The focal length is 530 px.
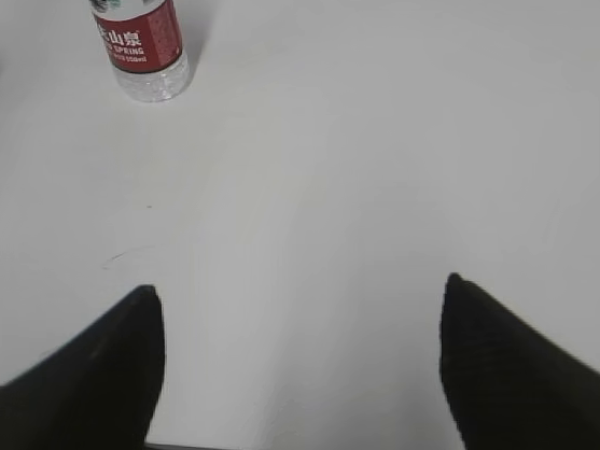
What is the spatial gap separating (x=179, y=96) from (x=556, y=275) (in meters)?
0.336

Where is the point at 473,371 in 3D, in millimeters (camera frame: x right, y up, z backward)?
(33, -28, -103)

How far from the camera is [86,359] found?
87 mm

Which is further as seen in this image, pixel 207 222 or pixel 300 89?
pixel 300 89

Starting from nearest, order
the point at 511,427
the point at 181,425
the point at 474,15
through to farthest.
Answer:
the point at 511,427
the point at 181,425
the point at 474,15

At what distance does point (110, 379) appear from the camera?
9.1 centimetres

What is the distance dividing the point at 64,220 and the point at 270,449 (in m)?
0.225

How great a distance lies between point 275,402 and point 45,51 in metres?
0.403

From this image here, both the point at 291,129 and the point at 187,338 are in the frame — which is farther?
the point at 291,129

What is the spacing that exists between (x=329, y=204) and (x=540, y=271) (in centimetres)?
15.4

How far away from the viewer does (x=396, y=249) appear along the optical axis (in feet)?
1.231

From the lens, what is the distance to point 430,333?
340 mm

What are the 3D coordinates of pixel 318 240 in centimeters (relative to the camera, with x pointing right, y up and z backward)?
(1.3, -1.1, -38.1)

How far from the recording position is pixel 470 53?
0.488 m

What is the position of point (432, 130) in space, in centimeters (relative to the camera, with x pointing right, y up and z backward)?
(11.0, 7.8, -43.6)

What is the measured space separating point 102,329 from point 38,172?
37.5 cm

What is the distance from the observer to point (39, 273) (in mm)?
374

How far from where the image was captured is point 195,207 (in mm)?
401

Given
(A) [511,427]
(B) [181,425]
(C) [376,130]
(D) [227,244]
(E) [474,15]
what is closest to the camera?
(A) [511,427]

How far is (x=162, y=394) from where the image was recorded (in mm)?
326

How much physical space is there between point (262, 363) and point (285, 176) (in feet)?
0.490

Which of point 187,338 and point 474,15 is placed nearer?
point 187,338

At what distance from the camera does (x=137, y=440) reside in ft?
0.346
